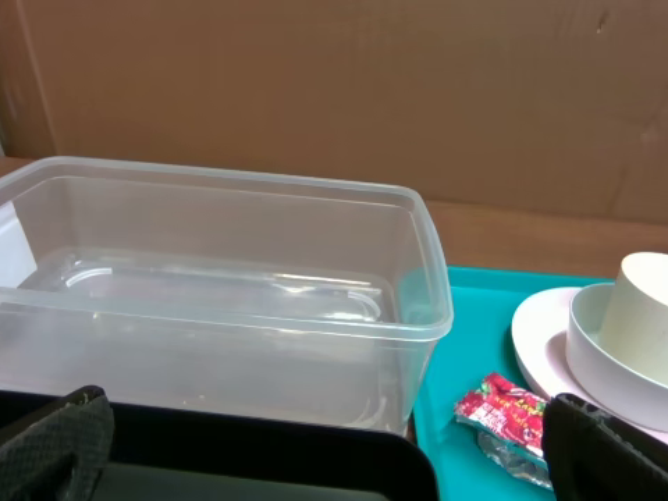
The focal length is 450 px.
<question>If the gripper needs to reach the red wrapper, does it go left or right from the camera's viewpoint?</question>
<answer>right</answer>
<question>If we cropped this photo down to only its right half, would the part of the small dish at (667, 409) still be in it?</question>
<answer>yes</answer>
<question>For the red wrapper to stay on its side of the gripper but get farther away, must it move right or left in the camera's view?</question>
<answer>right</answer>
